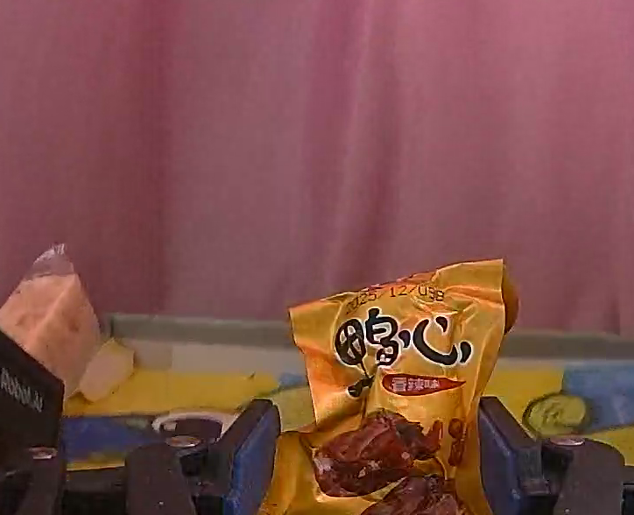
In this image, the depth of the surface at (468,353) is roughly 15 centimeters.
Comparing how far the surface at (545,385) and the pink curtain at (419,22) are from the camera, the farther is the pink curtain at (419,22).
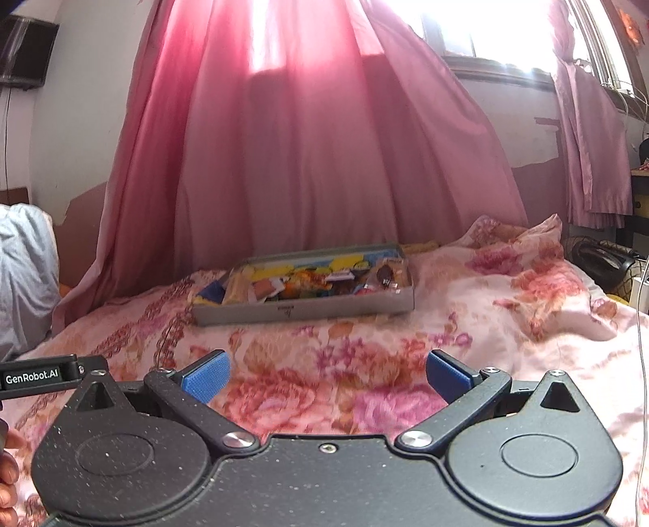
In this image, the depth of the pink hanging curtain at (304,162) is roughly 69 centimeters.
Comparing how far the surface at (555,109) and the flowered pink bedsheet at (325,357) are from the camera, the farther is the surface at (555,109).
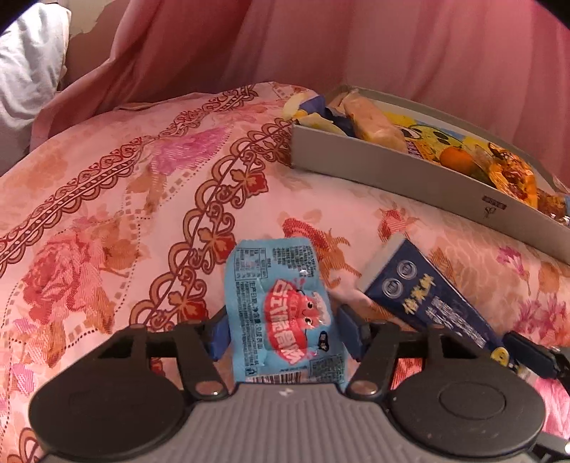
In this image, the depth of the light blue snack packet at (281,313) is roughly 13 centimeters.
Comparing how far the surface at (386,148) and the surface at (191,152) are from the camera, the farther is the surface at (191,152).
